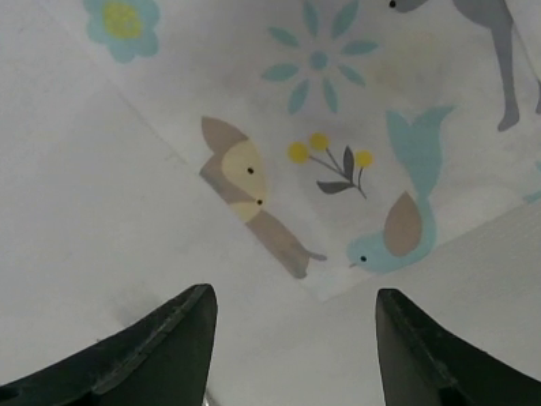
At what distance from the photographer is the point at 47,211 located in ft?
0.753

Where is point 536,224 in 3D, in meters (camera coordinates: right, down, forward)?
(0.108, 0.008, 0.208)

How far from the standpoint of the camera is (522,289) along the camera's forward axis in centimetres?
22.6

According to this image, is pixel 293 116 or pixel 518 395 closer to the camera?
pixel 518 395

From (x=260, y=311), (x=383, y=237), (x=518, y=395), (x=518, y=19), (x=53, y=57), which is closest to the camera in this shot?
(x=518, y=395)

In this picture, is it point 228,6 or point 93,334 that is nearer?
point 228,6

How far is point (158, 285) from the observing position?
24.6cm

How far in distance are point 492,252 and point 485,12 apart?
9.8 cm

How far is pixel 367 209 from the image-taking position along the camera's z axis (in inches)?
8.37

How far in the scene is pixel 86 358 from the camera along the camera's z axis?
94 millimetres

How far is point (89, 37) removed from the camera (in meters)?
0.189

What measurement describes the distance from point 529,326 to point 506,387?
186 millimetres

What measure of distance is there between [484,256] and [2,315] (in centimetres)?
22.8

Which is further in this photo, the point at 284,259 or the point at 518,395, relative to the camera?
the point at 284,259

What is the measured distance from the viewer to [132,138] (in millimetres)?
207

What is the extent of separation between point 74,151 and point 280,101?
83mm

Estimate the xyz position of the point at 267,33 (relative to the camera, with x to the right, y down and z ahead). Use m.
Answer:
(-0.001, -0.056, 0.181)

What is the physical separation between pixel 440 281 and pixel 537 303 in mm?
47

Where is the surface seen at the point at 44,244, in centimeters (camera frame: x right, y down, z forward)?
(-9.8, 1.8, 23.9)

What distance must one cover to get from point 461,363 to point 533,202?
5.45 inches

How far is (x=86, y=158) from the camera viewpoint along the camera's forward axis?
0.214 meters

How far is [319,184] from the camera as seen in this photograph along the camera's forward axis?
209mm

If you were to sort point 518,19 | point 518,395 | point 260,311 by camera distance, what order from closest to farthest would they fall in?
point 518,395 → point 518,19 → point 260,311
